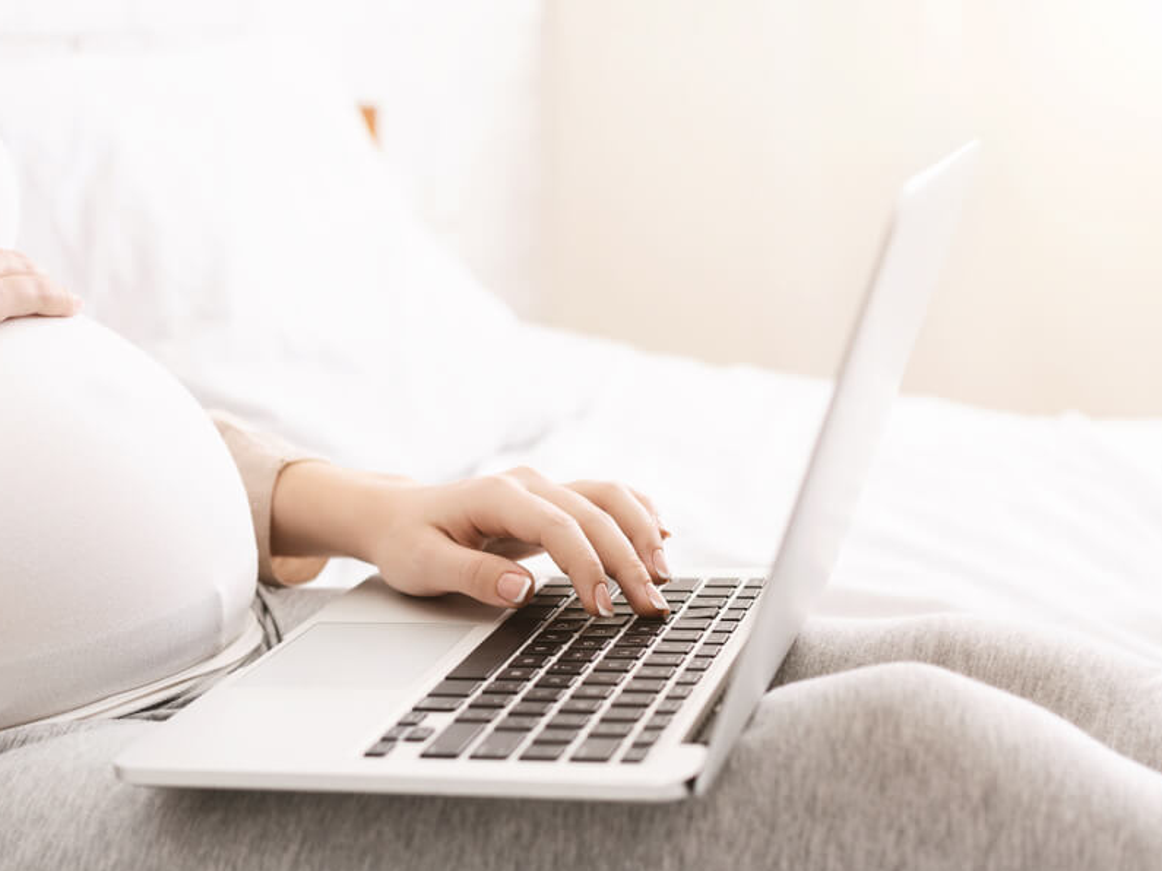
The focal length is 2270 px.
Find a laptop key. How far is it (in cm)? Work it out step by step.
Pixel: (496, 649)
Endpoints: (449, 678), (540, 620)
Apparent size = sqrt((540 - 449)^2 + (678 - 620)^2) = 108 px
Real size: about 4.6 cm
Depth = focal length * real size / apparent size = 2270 * 4.6 / 108 = 96.7 cm
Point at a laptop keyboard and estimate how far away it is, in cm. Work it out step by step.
Pixel: (576, 678)
Endpoints: (369, 754), (760, 594)
Apparent size = sqrt((760 - 369)^2 + (754 - 594)^2) = 422 px
Real size: about 17.0 cm
Depth = focal length * real size / apparent size = 2270 * 17.0 / 422 = 91.4 cm
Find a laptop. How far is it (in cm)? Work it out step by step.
Pixel: (566, 656)
Endpoints: (127, 779), (975, 154)
Apparent size = sqrt((975 - 127)^2 + (779 - 154)^2) = 1053 px
Real size: about 41.3 cm
Depth = focal length * real size / apparent size = 2270 * 41.3 / 1053 = 89.0 cm
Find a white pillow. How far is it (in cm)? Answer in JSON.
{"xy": [265, 253], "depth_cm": 154.5}
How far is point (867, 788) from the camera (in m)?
0.803
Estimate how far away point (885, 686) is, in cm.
81.9
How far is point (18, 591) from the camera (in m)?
0.965
